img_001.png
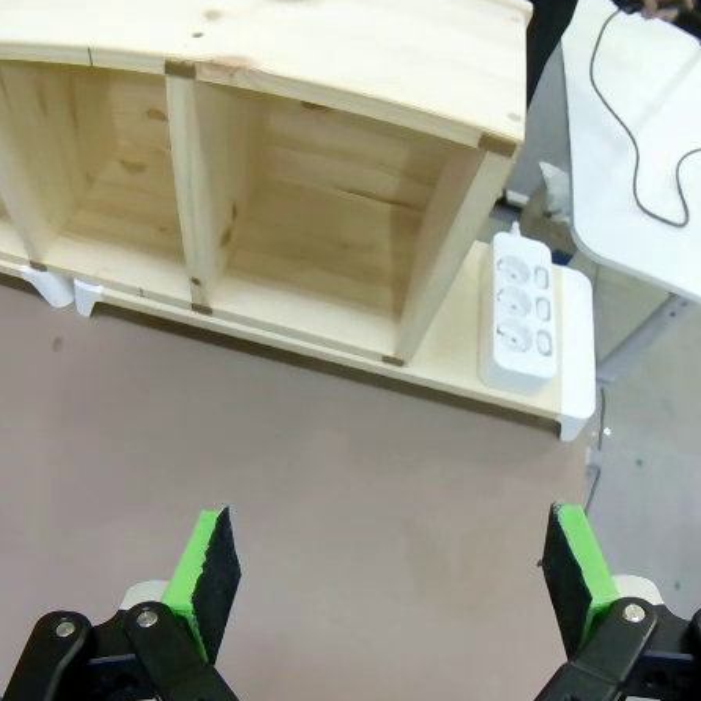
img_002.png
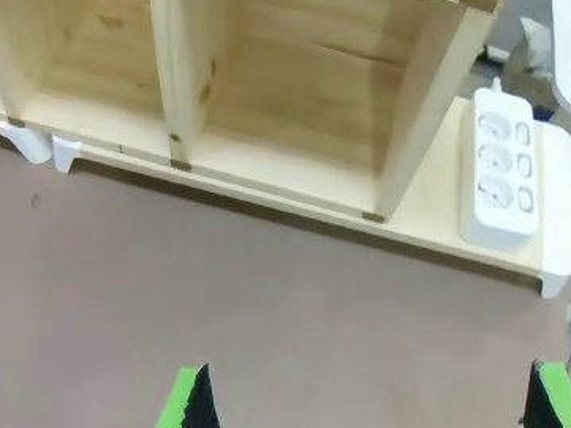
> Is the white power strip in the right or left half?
Right.
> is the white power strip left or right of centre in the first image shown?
Right.
